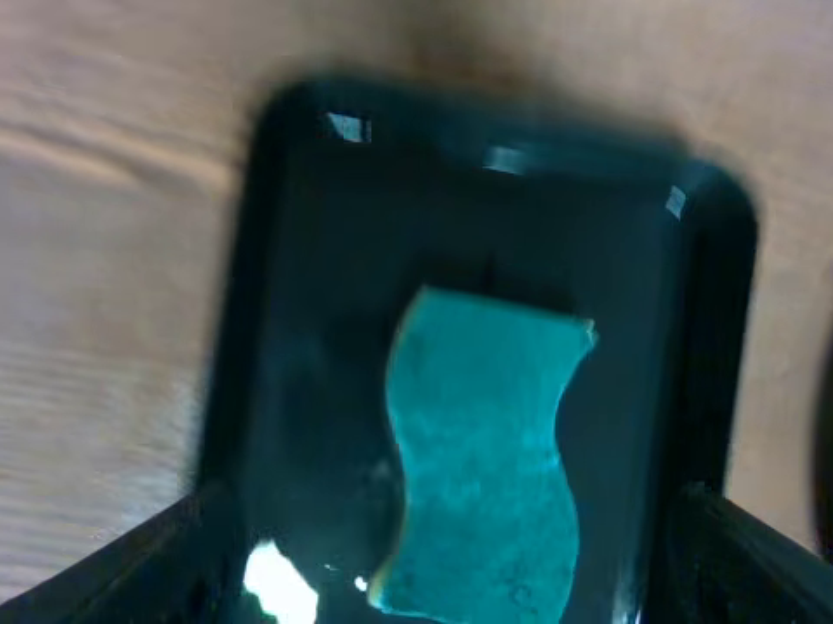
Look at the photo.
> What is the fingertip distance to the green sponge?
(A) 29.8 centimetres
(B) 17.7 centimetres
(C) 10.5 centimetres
C
